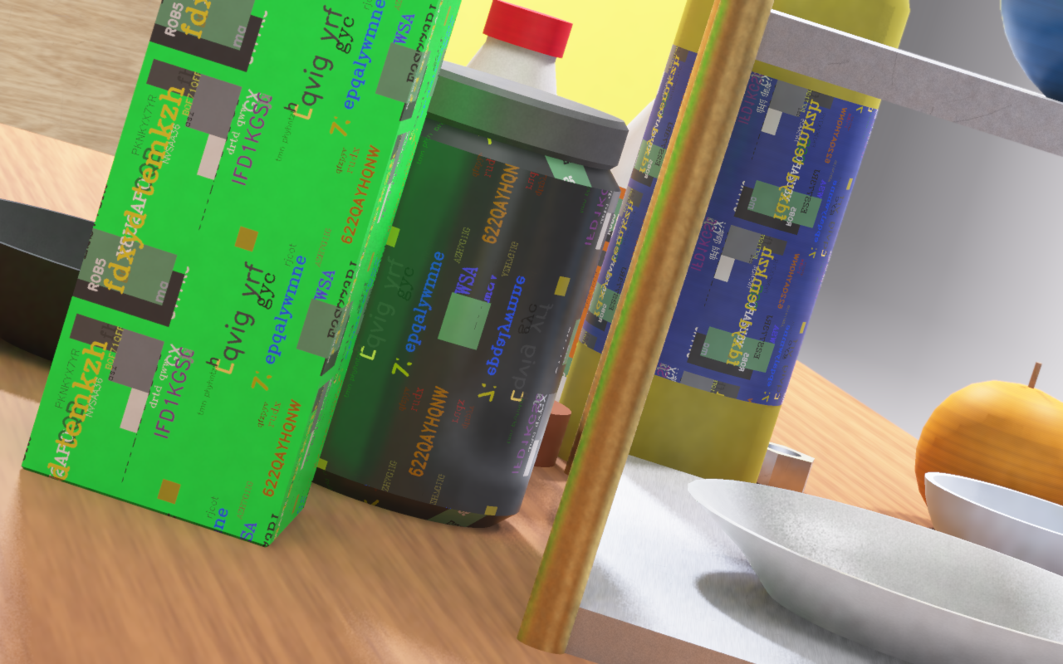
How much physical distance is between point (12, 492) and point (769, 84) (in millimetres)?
406

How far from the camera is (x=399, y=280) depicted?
103.1cm

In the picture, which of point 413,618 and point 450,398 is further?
point 450,398

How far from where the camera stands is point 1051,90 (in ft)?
3.42

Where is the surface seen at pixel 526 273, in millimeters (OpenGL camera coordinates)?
(-1, 17, -1034)

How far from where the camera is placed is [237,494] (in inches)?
36.55

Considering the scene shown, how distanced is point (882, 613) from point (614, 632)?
0.09m

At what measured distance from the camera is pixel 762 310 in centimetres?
123.4

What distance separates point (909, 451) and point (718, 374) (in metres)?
0.40

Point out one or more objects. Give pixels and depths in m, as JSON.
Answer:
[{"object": "jar", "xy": [474, 302], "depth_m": 1.030}]

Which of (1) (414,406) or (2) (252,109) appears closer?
(2) (252,109)

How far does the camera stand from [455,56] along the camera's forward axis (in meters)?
3.19

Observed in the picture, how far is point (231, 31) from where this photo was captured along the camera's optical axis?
3.009 feet

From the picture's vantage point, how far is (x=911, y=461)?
5.184ft

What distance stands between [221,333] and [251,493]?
1.68 inches

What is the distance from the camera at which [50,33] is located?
472.2cm

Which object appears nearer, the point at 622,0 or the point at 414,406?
the point at 414,406

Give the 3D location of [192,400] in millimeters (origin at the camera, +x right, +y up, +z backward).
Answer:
(-88, -18, -927)
